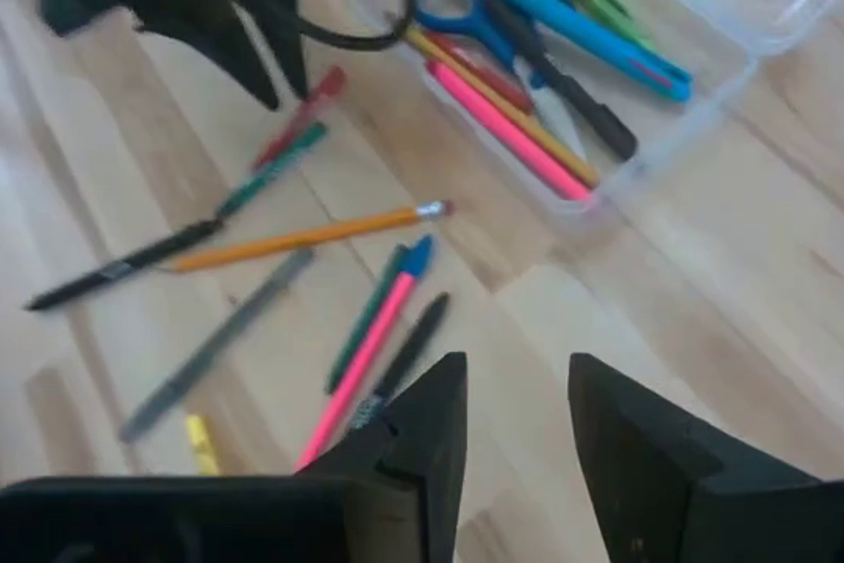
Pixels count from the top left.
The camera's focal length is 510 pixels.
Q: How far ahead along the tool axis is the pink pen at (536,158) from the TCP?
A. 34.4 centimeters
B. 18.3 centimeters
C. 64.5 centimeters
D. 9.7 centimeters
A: B
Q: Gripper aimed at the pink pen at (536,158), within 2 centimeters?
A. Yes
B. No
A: B
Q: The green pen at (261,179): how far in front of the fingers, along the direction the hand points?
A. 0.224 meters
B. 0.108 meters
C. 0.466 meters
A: A
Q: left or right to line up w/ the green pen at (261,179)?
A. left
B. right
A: A
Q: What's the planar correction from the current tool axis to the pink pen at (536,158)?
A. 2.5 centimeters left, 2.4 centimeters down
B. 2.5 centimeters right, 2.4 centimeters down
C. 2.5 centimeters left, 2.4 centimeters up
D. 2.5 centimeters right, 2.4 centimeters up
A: D
